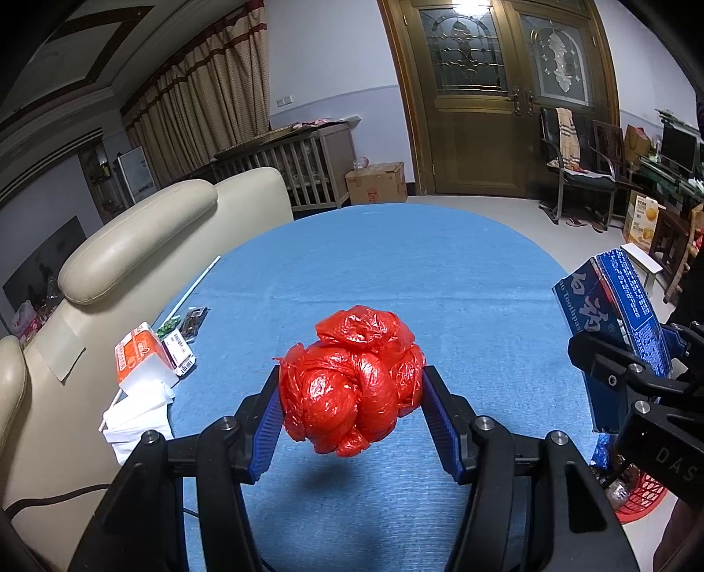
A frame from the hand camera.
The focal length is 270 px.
From this vantage point, how far off is the red bag near [346, 388]? Measure in meters. Reply in plain English. The estimated depth of the red bag near [346, 388] from the camera is 0.095 meters.
Does the red bag near [346, 388] measure less than 0.11 meters from side to side? Return a boolean. True
If I'm looking through this camera, how far away is the small orange box near [140, 342]? Measure in meters. Reply in plain English. The small orange box near [140, 342] sits 0.329 meters from the camera.
Distance between the small orange box near [140, 342] and the red bag near [346, 388] please
Measure in meters. Reply in plain English. The direct distance between the small orange box near [140, 342] and the red bag near [346, 388] works out to 0.405 meters.
